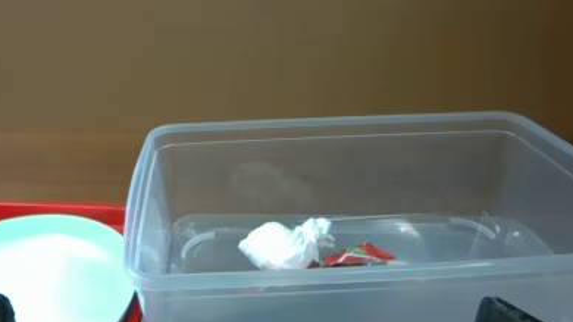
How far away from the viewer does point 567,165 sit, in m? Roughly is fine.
0.37 metres.
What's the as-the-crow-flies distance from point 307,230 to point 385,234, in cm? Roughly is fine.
8 centimetres.
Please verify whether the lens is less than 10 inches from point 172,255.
Nope.
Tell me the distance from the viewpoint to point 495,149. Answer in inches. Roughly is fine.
17 inches.
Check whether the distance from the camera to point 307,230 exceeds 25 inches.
Nope.
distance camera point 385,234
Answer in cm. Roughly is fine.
43 centimetres.
